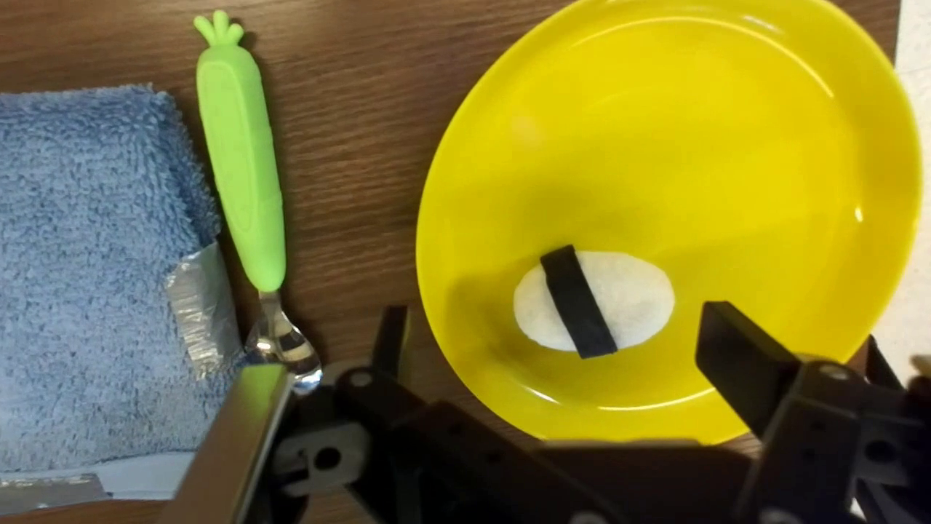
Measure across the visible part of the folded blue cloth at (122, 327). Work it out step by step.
Actual size ≈ 15.0 cm
Edge pixels: (122, 86), (122, 466)
Size in the image = 466 - 86 = 380 px
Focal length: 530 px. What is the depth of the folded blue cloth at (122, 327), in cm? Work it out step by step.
Distance = focal length · actual size / size in the image = 530 · 15.0 / 380 = 20.9 cm
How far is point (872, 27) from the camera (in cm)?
19.5
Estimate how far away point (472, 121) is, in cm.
19.5
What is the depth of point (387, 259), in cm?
22.2
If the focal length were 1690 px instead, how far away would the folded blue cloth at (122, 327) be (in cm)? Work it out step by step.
Distance = focal length · actual size / size in the image = 1690 · 15.0 / 380 = 66.7 cm
